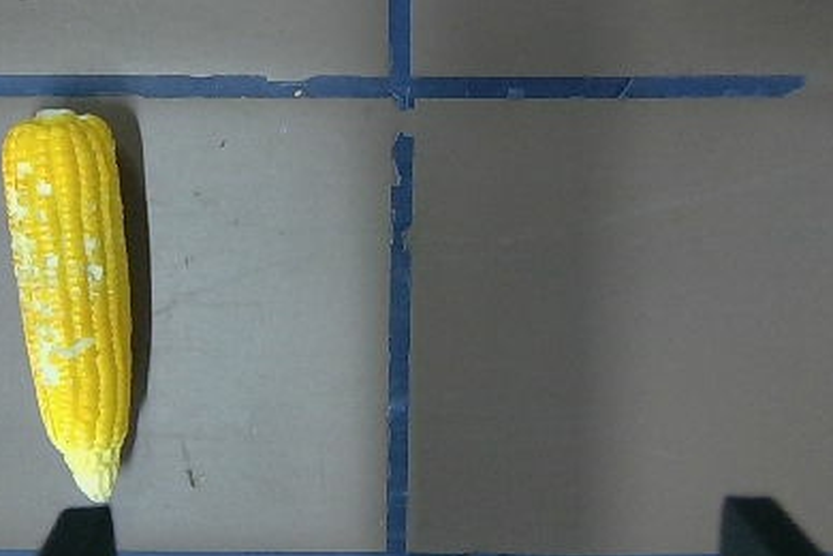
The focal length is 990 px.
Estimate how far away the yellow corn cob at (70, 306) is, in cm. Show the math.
Physical size ≈ 4.8 cm
Edge pixels: (23, 312), (129, 300)
Size in pixels = √((129 − 23)² + (312 − 300)²) = 107 px
Distance from the camera = focal length × physical size / size in pixels = 990 × 4.8 / 107 = 44.4 cm
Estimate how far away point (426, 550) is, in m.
0.505
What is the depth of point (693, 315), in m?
0.480
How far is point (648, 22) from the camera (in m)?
0.456
